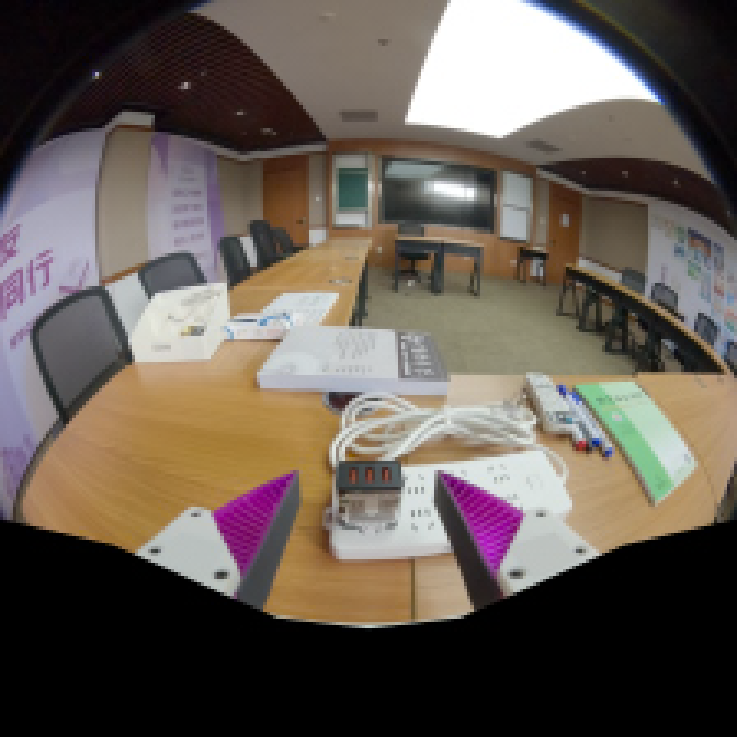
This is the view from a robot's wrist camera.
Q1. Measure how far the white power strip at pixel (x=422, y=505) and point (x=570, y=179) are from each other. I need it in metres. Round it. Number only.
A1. 7.2

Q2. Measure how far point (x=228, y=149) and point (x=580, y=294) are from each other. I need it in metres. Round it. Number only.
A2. 7.0

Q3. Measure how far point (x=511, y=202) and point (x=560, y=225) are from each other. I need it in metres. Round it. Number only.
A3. 1.4

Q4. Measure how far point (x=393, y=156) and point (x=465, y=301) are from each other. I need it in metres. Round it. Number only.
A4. 3.2

